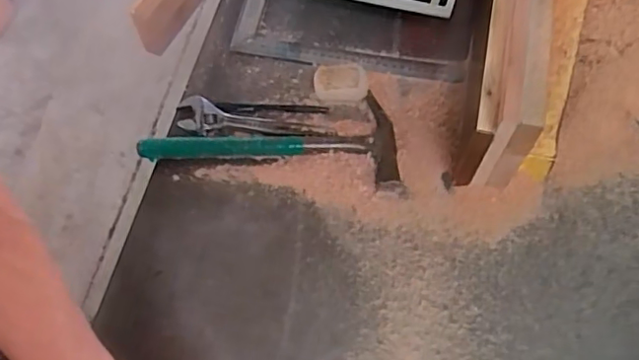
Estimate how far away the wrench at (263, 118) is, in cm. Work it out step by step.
Edges: (175, 113), (330, 116)
Real size across the line of sight ≈ 18.2 cm
Size in the image = √((330 − 175)² + (116 − 113)²) = 155 px
Focal length ≈ 570 px
Depth = focal length × real size / size in the image = 570 × 18.2 / 155 = 66.9 cm
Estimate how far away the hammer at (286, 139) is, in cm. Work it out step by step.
Edges: (137, 144), (399, 174)
Real size across the line of sight ≈ 30.5 cm
Size in the image = √((399 − 137)² + (174 − 144)²) = 264 px
Depth = focal length × real size / size in the image = 570 × 30.5 / 264 = 65.9 cm
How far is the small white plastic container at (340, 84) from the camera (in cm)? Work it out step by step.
Edges: (312, 84), (368, 84)
Real size across the line of sight ≈ 6.8 cm
Size in the image = 368 − 312 = 56 px
Depth = focal length × real size / size in the image = 570 × 6.8 / 56 = 69.2 cm
